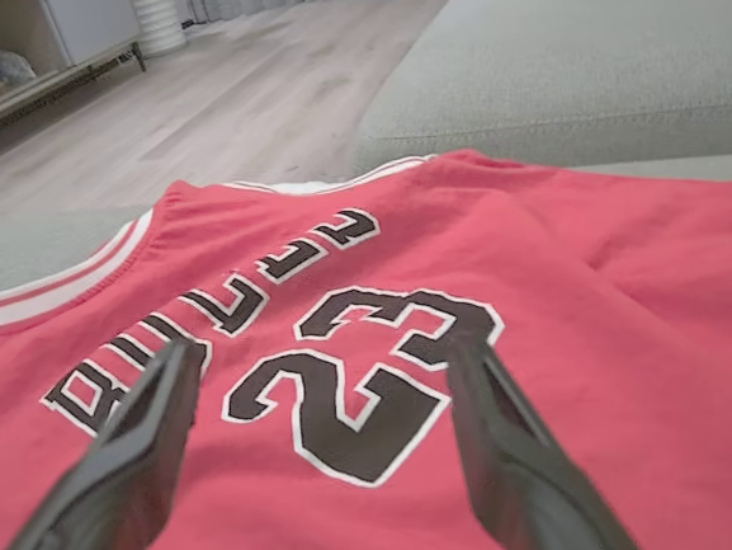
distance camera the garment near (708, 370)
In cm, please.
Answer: 19.0
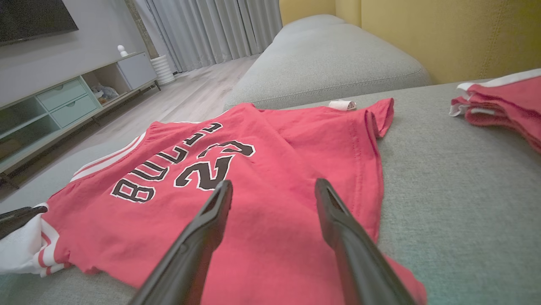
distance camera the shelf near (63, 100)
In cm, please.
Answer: 168.9
